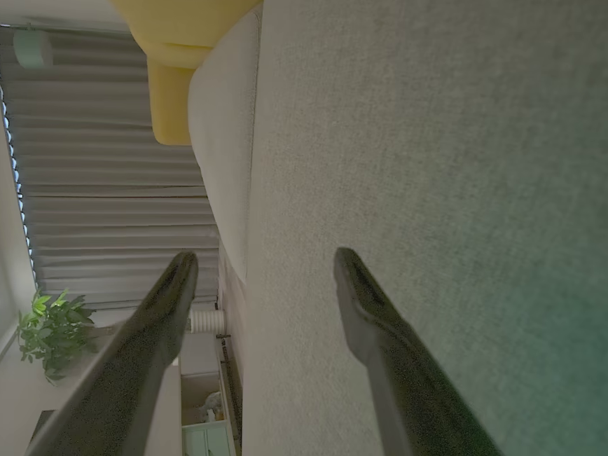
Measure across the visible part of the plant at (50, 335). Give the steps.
True size ≈ 74.5 cm
Opposite edges: (30, 361), (82, 297)
Size in the image = sqrt((82 - 30)^2 + (361 - 297)^2) = 82 px
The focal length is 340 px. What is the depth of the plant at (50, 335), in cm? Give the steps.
Depth = focal length * true size / size in the image = 340 * 74.5 / 82 = 308.9 cm
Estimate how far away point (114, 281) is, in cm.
412.5
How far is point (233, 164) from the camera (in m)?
0.680
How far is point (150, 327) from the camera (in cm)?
7.9
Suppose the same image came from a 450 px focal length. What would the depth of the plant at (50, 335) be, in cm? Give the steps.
Depth = focal length * true size / size in the image = 450 * 74.5 / 82 = 408.8 cm
